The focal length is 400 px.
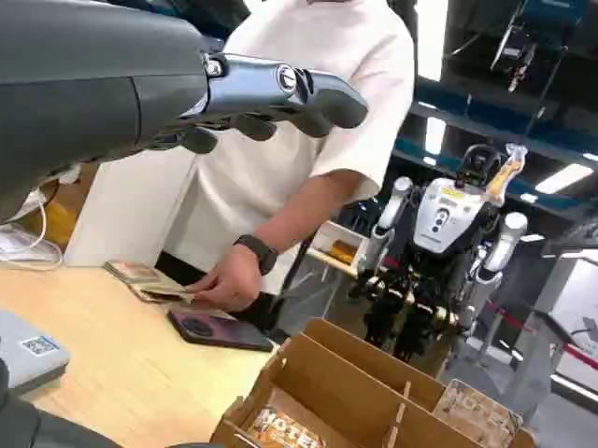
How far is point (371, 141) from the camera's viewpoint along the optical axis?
67.4 centimetres

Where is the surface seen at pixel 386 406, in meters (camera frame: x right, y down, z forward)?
(0.063, 0.132, 0.294)

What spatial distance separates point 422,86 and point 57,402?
446.1 centimetres

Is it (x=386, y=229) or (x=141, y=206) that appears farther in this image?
(x=386, y=229)

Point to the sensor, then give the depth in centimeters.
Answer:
(30, 346), 29.3 centimeters

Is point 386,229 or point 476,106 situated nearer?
point 386,229

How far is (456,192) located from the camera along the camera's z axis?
1.988 meters

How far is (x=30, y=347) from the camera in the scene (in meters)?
0.292

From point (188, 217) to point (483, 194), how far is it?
1.597 m

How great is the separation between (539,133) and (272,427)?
4410mm

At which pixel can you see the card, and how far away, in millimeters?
(281, 429), 292 millimeters

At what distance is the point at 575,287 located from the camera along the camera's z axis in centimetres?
525.6

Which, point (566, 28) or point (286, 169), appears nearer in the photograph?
point (286, 169)

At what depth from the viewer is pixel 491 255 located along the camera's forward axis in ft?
6.147

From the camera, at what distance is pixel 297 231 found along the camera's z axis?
65.9 centimetres

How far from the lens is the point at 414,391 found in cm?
31.7

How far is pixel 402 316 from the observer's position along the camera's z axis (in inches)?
82.68

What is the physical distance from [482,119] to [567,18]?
2.250 meters

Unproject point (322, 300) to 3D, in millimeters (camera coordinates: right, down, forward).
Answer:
(160, 528, 2799)
